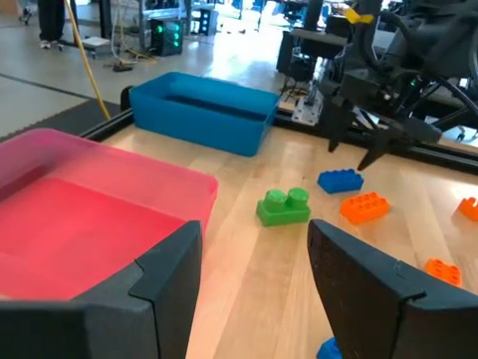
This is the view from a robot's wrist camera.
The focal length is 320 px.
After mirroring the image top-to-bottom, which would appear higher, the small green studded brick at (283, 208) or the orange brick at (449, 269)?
the orange brick
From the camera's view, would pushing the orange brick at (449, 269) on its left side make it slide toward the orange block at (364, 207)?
no
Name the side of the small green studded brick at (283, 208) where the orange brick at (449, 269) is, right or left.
right
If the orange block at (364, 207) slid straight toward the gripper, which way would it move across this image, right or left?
left
